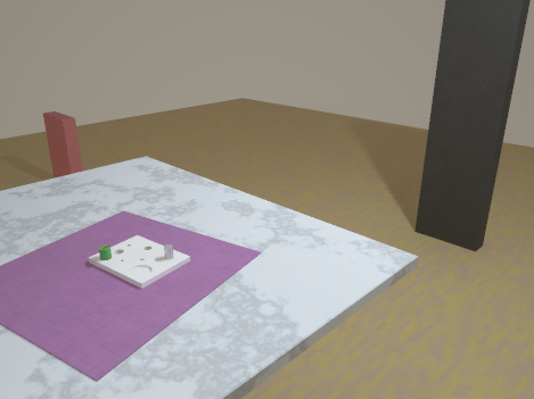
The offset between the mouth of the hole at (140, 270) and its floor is 0.4 cm.
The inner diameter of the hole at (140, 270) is 4.5 cm.
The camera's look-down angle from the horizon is 22 deg.
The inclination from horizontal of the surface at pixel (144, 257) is 0 deg.
